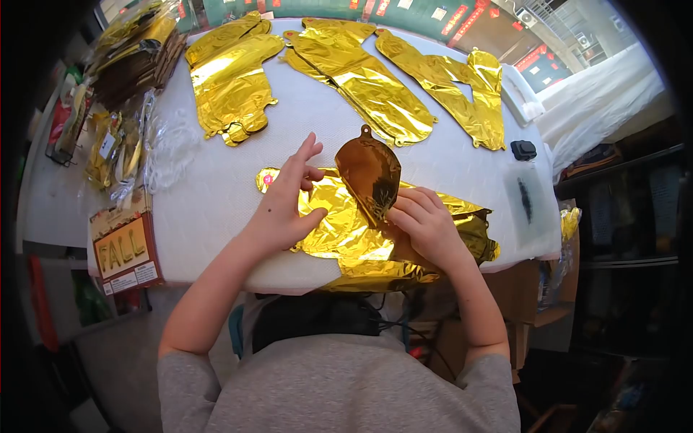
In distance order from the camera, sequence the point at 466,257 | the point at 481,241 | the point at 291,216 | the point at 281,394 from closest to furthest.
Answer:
the point at 281,394 → the point at 291,216 → the point at 466,257 → the point at 481,241

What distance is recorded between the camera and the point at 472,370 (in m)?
0.278

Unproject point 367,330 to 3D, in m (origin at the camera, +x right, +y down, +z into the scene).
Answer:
(0.025, 0.192, 0.397)

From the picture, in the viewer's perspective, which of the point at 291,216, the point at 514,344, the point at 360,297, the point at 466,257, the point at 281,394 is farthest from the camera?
the point at 514,344

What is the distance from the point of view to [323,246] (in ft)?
1.031

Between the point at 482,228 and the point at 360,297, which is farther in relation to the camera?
the point at 360,297

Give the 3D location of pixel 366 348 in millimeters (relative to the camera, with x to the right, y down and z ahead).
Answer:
(18, 165, 278)

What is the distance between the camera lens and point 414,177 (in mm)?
365

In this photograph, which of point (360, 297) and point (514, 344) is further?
point (514, 344)

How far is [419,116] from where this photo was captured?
0.372 meters

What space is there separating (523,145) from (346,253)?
1.702 ft

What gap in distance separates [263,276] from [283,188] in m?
0.137

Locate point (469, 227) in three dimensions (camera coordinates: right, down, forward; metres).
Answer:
(0.215, -0.005, 0.376)

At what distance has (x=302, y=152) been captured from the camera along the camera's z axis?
257 mm

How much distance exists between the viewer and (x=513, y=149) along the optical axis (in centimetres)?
42.9

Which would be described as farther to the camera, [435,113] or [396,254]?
[435,113]

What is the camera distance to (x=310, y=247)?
0.310 meters

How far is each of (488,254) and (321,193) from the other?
1.093 ft

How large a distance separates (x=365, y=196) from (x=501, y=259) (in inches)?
12.78

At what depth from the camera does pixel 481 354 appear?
1.013 ft

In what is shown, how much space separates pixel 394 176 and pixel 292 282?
20.5cm

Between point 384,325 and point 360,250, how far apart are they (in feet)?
0.768

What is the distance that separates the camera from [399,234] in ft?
1.127
